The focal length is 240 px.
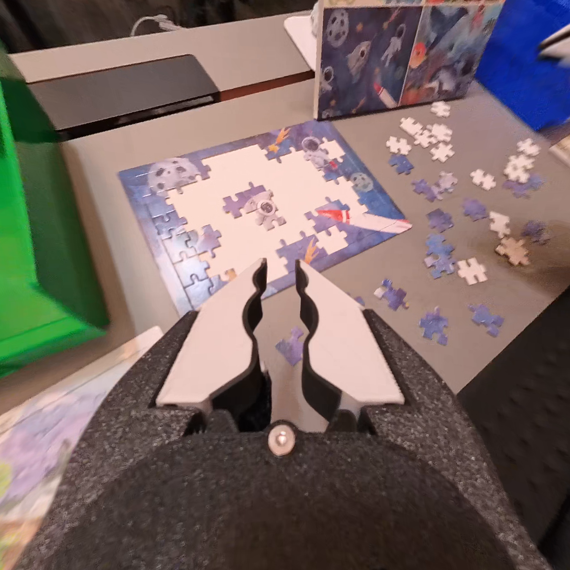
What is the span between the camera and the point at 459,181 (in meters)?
0.357

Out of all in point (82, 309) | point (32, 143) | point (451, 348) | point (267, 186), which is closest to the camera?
point (82, 309)

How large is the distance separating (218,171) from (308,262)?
16.6cm

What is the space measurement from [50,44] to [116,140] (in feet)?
6.009

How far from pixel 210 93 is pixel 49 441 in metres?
0.446

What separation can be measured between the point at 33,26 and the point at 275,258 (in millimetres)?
1461

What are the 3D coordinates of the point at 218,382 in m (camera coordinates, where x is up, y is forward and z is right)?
(-0.028, 0.067, -0.019)

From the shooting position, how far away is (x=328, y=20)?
0.286m

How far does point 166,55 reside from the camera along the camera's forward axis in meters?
0.369

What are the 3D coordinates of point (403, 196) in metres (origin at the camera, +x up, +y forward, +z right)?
(0.122, 0.332, 0.165)

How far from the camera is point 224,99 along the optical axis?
0.371 m

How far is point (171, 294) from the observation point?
0.798 ft

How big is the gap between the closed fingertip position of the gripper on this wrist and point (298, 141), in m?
0.271

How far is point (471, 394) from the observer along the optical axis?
0.237 m

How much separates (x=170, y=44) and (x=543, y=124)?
2.094 ft

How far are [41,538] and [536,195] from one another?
56.8 centimetres

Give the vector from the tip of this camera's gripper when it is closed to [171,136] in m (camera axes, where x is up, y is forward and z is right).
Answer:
(0.182, 0.162, -0.149)

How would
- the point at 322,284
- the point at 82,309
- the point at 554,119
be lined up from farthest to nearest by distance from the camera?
the point at 554,119, the point at 82,309, the point at 322,284

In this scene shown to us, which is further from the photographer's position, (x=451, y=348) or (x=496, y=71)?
(x=496, y=71)

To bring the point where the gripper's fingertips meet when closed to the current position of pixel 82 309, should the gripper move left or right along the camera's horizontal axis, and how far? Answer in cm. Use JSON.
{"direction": "left", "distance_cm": 15.1}

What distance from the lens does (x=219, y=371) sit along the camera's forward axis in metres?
0.071

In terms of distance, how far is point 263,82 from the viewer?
380 millimetres

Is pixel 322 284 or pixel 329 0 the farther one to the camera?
pixel 329 0

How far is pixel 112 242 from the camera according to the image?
0.834 feet

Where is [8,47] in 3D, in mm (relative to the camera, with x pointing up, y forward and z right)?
(1201, 1208, -1396)

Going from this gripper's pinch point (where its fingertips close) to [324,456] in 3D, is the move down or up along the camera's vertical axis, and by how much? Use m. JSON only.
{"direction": "down", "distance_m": 0.049}

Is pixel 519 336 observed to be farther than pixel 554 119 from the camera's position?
No
